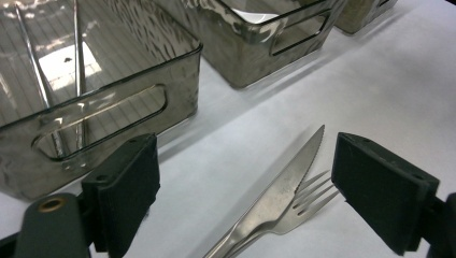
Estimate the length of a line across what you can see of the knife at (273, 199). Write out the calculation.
Physical span ≈ 1.9 cm
Opposite edges: (265, 191), (284, 209)
Apparent span = √((284 - 265)² + (209 - 191)²) = 26 px
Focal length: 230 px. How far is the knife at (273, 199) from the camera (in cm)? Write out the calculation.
Distance = focal length · physical span / apparent span = 230 · 1.9 / 26 = 16.8 cm
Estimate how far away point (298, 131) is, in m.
0.225
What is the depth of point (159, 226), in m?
0.165
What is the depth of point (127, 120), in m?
0.206
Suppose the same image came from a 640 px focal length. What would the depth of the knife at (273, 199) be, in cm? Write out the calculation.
Distance = focal length · physical span / apparent span = 640 · 1.9 / 26 = 46.8 cm
